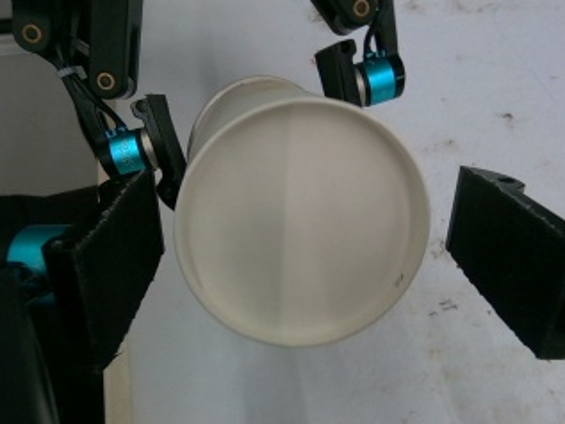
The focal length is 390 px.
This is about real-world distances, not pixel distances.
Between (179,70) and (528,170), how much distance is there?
0.245 metres

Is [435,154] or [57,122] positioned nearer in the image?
[435,154]

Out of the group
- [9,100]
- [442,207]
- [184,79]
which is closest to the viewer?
[442,207]

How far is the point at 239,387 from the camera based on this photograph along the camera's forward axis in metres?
0.181

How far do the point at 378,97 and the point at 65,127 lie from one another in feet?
3.677

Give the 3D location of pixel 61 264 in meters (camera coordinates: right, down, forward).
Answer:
(-0.039, 0.009, 0.067)

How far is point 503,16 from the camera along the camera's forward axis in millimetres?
317

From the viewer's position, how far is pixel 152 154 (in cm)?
12.4

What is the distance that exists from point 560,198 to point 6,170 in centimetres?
114.8

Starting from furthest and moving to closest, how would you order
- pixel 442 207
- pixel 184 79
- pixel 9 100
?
pixel 9 100 > pixel 184 79 > pixel 442 207

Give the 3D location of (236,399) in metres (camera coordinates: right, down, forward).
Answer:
(-0.021, 0.087, 0.179)

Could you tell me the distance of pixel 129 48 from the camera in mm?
113

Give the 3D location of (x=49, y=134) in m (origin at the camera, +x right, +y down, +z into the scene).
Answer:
(-0.631, -0.210, 1.028)

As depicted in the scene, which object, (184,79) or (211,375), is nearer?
(211,375)

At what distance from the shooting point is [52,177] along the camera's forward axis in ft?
3.178

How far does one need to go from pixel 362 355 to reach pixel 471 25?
27.4 centimetres

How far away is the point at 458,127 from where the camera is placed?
26.0 cm

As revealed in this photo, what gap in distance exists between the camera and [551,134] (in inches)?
10.20

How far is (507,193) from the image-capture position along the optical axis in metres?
0.085

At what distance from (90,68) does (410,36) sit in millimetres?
264

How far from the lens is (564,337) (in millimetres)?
71

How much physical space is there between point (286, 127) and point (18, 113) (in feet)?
4.084
